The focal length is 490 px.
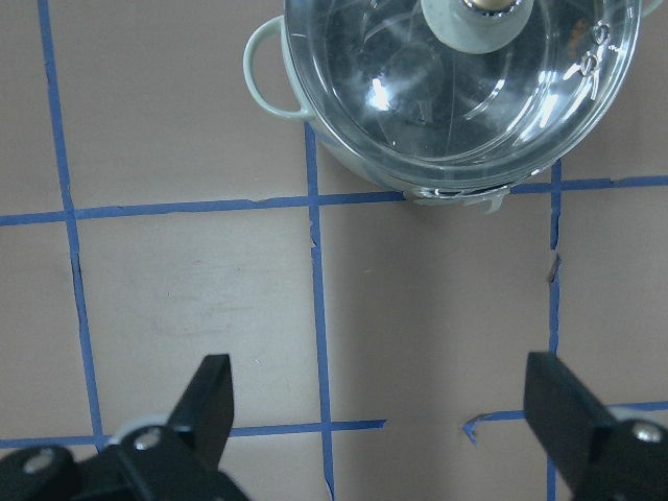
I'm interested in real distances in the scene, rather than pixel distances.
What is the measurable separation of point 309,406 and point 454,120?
31.9cm

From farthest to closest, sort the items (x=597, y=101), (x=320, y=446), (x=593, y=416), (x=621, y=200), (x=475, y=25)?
(x=320, y=446) > (x=621, y=200) > (x=597, y=101) > (x=475, y=25) > (x=593, y=416)

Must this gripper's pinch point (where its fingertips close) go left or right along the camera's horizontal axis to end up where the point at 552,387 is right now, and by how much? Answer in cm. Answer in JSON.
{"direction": "right", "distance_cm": 4.3}

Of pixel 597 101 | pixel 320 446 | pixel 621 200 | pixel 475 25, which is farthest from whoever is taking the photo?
pixel 320 446

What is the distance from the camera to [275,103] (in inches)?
18.37

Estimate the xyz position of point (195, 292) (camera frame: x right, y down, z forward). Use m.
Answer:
(-0.148, 0.044, 0.492)

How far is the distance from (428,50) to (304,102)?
154mm

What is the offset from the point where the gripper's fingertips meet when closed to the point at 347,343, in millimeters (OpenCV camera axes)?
(-7, 59, 343)

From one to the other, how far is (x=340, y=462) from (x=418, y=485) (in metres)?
0.088

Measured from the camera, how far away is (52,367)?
0.502 m

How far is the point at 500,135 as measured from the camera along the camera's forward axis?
0.423 meters

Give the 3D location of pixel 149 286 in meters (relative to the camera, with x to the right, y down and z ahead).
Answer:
(-0.194, 0.038, 0.490)

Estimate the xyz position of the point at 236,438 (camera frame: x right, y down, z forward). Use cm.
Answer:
(-11.2, 20.1, 51.6)

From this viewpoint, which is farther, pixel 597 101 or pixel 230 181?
pixel 230 181

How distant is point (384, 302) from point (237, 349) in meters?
0.158

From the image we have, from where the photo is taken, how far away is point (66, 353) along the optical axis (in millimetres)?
500

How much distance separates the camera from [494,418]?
51.6 cm

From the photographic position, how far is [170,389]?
507mm

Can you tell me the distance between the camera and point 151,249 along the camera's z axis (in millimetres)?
485

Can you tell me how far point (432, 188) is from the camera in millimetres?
347

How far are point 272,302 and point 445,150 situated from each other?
0.223m

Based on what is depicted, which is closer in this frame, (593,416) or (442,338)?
(593,416)

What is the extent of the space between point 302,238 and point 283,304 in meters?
0.070

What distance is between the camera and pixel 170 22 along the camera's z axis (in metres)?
0.453

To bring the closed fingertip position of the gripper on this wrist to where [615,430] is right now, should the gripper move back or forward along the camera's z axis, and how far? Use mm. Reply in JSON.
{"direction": "back", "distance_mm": 54}

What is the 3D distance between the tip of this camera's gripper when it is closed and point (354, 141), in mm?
215

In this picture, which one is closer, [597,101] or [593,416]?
[593,416]
